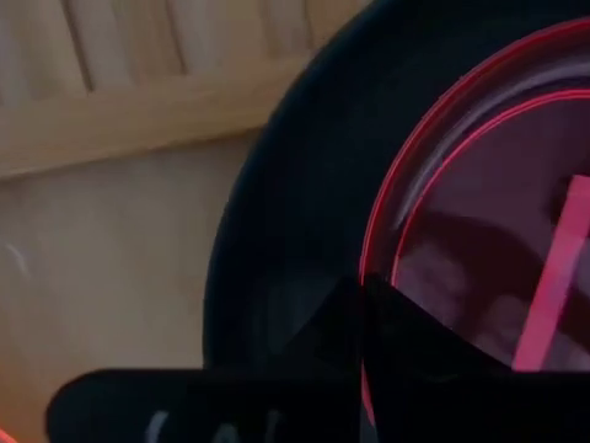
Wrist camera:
Tell me the distance from the camera to the spot at pixel 156,220. Answer: 12.6 centimeters
Depth reading at the spot at pixel 113,355? Answer: 13.1 centimeters
Tell me if the spot at pixel 27,385 is nearer to the camera than 10 centimeters. (Y/N) Answer: N
Distance of the spot at pixel 245,69 from the lens? Answer: 11.9 centimeters
Next, the distance between the spot at pixel 156,220 and the spot at pixel 27,385. Answer: 6.6 centimeters
What is the Euclidean distance between the spot at pixel 33,52 and the spot at pixel 245,69? Answer: 5.6 centimeters
need distance the spot at pixel 113,355 to the spot at pixel 106,91 Answer: 8.1 centimeters
